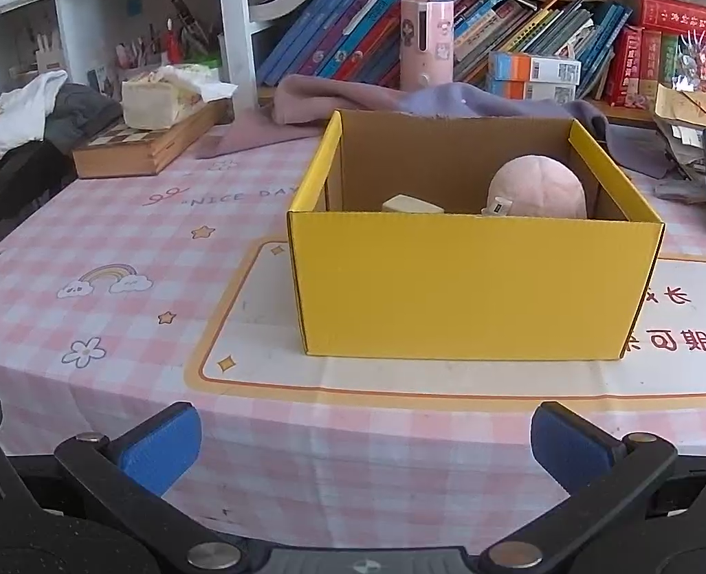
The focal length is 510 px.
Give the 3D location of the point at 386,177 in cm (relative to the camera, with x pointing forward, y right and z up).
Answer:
(51.1, 3.4, 11.0)

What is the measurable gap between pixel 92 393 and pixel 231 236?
0.230 m

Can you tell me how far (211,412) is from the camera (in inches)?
13.27

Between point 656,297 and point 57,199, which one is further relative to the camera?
point 57,199

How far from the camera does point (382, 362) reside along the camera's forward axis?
14.46 inches

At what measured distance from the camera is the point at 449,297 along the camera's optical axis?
1.086 ft

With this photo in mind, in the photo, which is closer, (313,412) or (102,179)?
(313,412)

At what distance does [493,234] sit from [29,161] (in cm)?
77.9

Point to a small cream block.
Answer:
(412, 204)

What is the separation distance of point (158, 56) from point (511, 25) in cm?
72.0

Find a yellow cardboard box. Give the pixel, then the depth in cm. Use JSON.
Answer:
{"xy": [474, 287], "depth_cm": 32.4}

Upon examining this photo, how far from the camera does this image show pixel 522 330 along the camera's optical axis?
1.124 feet

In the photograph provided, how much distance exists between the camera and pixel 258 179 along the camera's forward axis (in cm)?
63.8

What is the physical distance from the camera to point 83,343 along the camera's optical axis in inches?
15.53

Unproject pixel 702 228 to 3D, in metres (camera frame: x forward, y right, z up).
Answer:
(0.513, 0.421, 0.070)

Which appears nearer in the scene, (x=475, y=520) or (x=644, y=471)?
(x=644, y=471)

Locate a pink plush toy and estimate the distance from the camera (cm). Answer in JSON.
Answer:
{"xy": [536, 187], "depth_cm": 36.3}

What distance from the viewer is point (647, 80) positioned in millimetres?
771

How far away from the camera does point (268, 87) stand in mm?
871

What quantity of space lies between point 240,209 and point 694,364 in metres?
0.490
